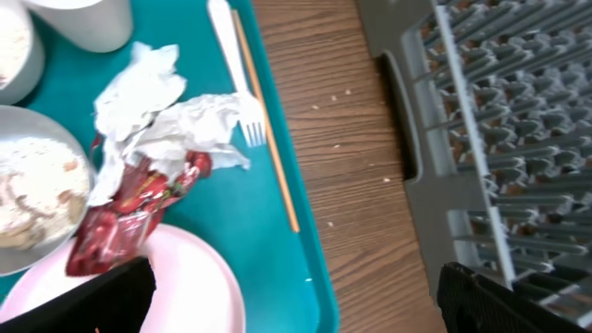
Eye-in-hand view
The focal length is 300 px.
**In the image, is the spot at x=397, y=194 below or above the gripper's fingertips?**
The spot at x=397, y=194 appears above the gripper's fingertips in the image.

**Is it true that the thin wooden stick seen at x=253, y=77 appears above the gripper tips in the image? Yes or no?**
Yes.

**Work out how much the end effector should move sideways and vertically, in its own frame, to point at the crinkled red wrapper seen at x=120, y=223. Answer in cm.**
It's 12.9 cm to the left and 6.2 cm down.

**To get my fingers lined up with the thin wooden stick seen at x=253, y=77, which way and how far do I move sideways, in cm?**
Estimate: 4.4 cm to the left.

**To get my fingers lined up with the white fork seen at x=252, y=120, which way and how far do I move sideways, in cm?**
Estimate: 4.5 cm to the left.

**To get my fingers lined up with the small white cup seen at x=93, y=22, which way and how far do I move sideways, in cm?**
Estimate: 15.0 cm to the left.

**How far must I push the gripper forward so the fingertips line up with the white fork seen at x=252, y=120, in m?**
0.222 m ahead.

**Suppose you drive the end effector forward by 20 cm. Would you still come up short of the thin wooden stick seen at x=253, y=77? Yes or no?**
yes

